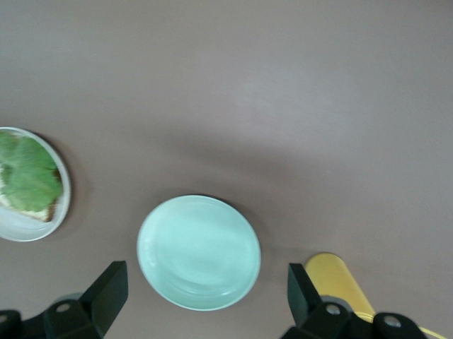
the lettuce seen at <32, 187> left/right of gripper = left
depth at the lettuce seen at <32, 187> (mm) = 457
